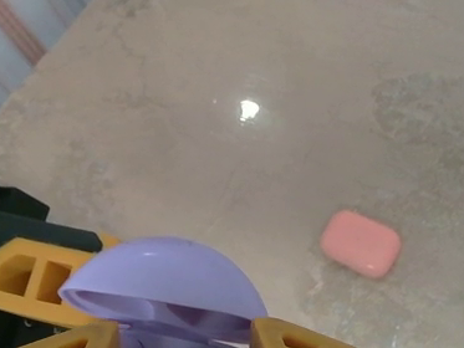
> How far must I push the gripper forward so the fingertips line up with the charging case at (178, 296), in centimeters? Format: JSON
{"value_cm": 0.7}
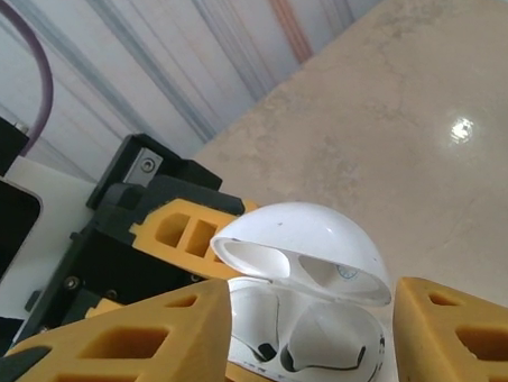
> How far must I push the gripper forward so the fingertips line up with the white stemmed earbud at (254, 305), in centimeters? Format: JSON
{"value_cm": 0.8}
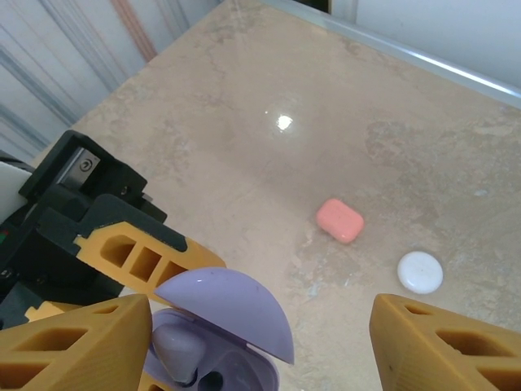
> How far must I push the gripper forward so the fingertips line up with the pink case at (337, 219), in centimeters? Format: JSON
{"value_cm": 29.4}
